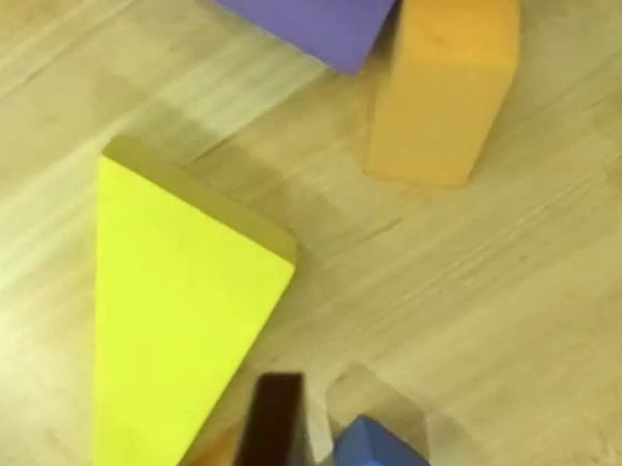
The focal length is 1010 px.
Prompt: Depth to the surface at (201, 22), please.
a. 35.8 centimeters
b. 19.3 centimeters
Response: a

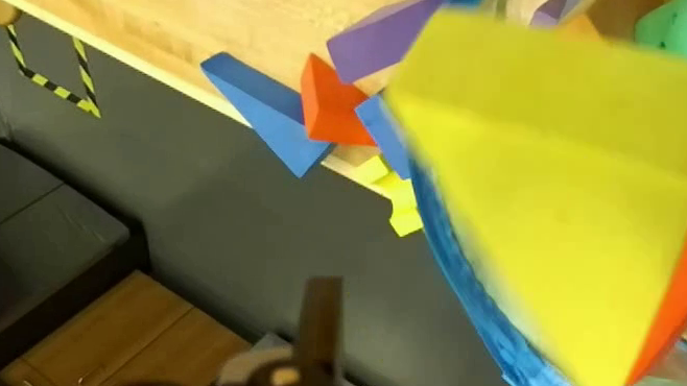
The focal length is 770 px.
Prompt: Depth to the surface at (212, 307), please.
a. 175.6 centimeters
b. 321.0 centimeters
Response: b

